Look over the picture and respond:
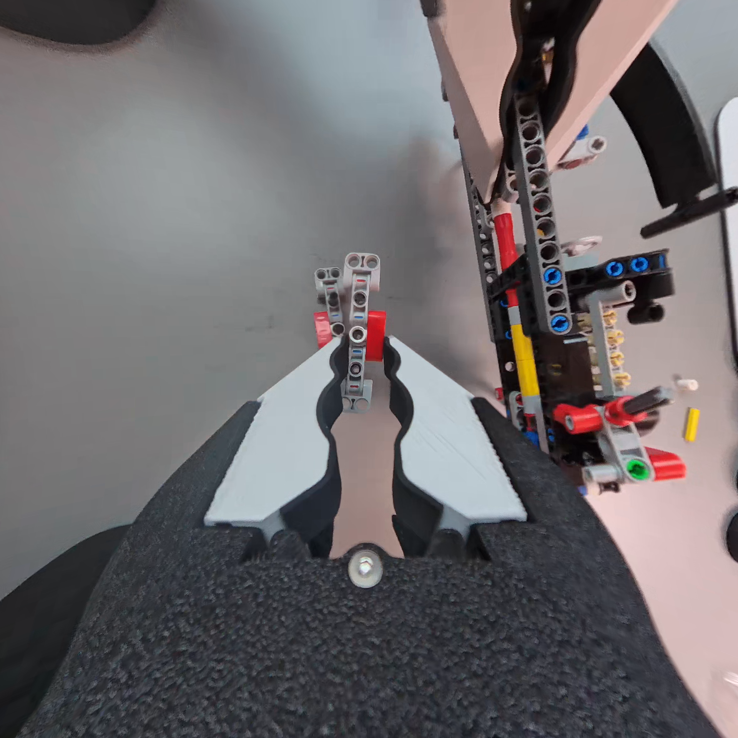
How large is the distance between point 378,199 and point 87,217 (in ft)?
0.517

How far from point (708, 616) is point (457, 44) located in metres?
0.376

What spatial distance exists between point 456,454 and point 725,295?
0.311m

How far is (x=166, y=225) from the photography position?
169 mm

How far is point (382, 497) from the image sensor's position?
0.185 metres

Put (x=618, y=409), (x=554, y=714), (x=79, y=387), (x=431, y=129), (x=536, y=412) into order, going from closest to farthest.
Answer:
(x=554, y=714) < (x=618, y=409) < (x=536, y=412) < (x=79, y=387) < (x=431, y=129)

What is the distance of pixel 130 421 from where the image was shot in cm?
16.2

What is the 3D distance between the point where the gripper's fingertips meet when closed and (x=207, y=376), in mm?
92

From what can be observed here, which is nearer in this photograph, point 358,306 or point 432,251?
point 358,306

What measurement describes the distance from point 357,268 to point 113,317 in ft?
0.436

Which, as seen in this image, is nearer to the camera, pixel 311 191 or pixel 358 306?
pixel 358 306

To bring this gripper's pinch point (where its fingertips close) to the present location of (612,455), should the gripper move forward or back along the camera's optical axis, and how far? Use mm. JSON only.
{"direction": "back", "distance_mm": 58}

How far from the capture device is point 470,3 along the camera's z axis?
0.269 ft

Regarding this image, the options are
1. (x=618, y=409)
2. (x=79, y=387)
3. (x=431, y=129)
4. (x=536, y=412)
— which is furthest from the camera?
(x=431, y=129)

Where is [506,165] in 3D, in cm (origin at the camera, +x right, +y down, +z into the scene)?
(5.2, -7.6, 11.7)

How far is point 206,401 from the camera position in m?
0.169

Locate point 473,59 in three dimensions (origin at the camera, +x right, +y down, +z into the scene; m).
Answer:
(0.031, -0.091, 0.091)

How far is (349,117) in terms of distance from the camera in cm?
19.0

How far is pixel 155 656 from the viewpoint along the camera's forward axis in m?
0.042

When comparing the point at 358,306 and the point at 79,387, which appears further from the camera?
the point at 79,387

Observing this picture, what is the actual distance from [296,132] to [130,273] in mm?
124

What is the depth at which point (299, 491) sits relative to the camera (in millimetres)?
68

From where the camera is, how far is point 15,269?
6.10 inches

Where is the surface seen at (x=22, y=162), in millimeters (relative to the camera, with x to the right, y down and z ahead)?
(-176, -105, 157)

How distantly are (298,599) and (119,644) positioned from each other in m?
0.027

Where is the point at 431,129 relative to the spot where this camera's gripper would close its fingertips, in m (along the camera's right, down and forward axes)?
(0.040, -0.140, 0.047)

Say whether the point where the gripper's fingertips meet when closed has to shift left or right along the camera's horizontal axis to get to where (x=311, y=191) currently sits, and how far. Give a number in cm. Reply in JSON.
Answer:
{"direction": "left", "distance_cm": 3.4}
